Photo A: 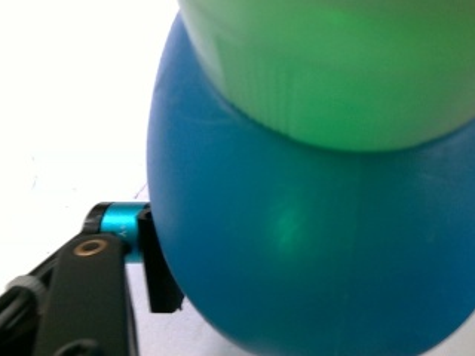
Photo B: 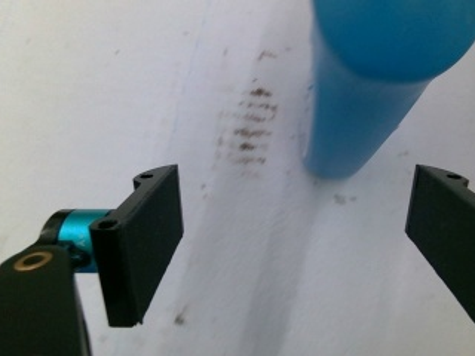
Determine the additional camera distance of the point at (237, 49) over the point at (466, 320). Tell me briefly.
Something like 6.3 cm.
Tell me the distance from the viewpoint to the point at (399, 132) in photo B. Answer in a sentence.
It's roughly 23.2 cm from the lens.
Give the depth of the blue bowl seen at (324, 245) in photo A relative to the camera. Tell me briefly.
5.9 cm or so.
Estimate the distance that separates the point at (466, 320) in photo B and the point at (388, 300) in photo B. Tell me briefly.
approx 5.3 cm
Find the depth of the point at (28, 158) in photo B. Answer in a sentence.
It's about 27.7 cm away.
